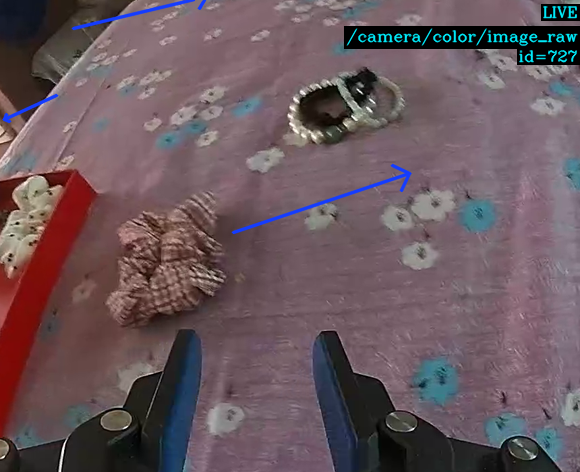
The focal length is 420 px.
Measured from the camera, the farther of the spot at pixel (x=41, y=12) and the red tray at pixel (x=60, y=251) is the spot at pixel (x=41, y=12).
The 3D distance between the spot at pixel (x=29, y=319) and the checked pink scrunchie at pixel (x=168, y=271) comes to 13.9 cm.
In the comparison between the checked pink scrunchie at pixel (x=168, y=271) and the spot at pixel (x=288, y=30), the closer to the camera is the checked pink scrunchie at pixel (x=168, y=271).
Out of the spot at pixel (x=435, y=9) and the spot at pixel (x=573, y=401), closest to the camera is the spot at pixel (x=573, y=401).
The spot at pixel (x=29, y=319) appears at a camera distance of 26.7 cm.
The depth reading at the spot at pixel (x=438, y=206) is 23.6 cm.
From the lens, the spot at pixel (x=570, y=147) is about 22.7 cm away.
